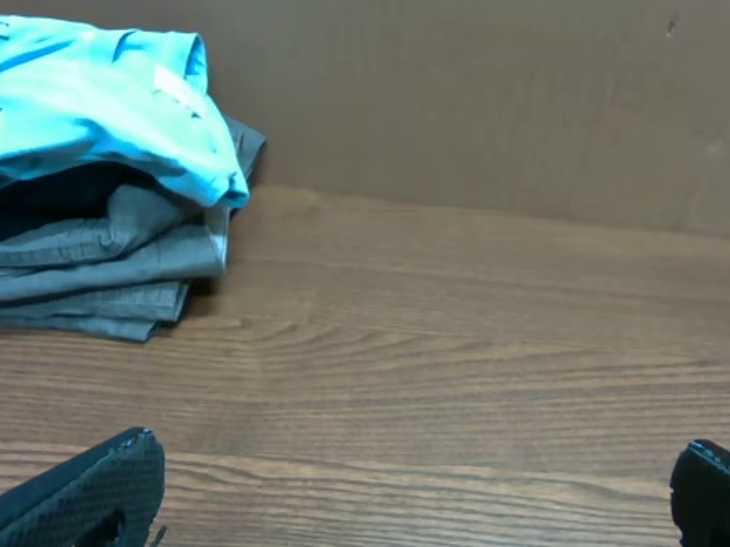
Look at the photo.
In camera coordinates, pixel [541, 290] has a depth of 47.3 cm.
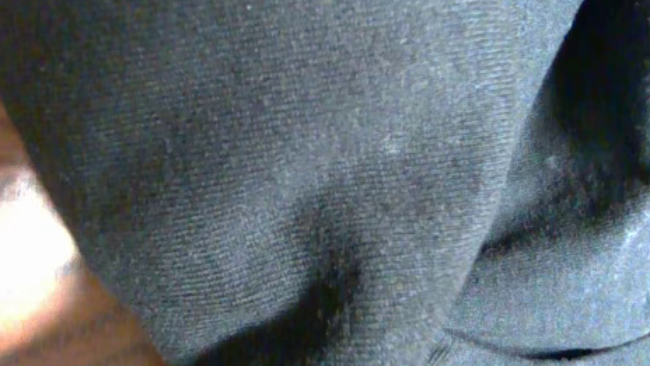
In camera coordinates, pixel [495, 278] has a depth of 14.4 cm.
